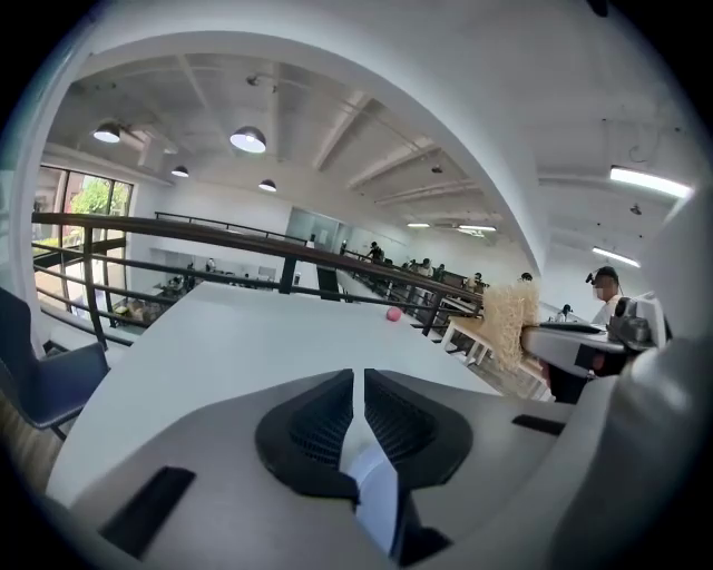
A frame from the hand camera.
Depth comparison between pixel (x=492, y=176) and pixel (x=328, y=336): which is farther?
Answer: pixel (x=492, y=176)
Going by depth from the camera, is pixel (x=428, y=200) the nearer one relative to pixel (x=329, y=148)? True or false?
Answer: false
What's the distance to pixel (x=398, y=190) from the camera position? No need to be exact.
Answer: 5.2 m
Tell which is farther away: pixel (x=252, y=158) or pixel (x=462, y=163).
Answer: pixel (x=252, y=158)
